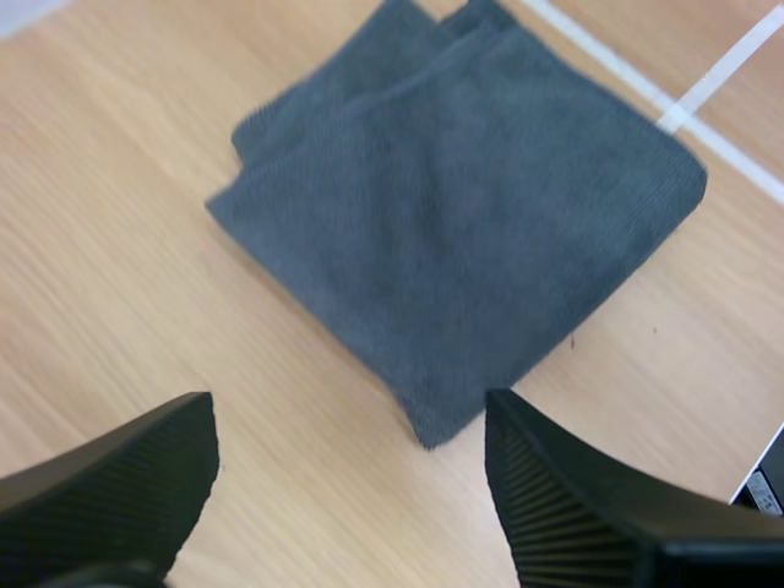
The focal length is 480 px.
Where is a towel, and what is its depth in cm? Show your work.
Pixel: (466, 210)
Opposite edges: (332, 57), (579, 323)
Size in pixels = √((579 − 332)² + (323 − 57)²) = 363 px
Real size ≈ 18.9 cm
Depth = focal length × real size ÷ size in pixels = 480 × 18.9 ÷ 363 = 25.0 cm
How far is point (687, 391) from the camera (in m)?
0.236
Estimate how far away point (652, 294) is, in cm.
25.0
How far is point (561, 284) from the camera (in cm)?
22.6
